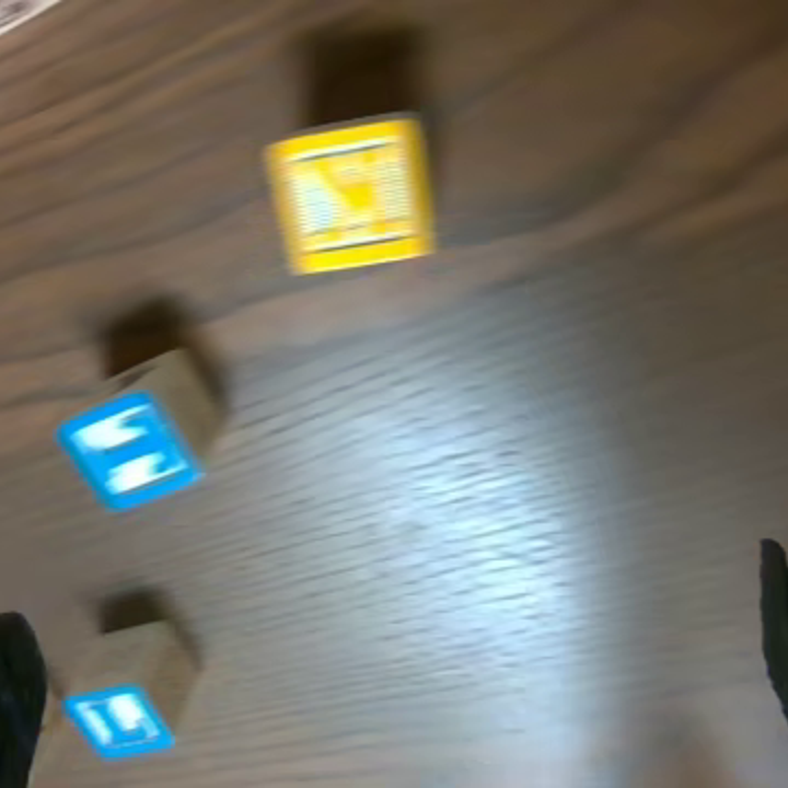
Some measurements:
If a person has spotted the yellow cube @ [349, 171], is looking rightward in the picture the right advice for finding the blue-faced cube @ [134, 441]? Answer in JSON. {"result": "no"}
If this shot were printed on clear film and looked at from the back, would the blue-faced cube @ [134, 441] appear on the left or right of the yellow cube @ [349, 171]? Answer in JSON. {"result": "right"}
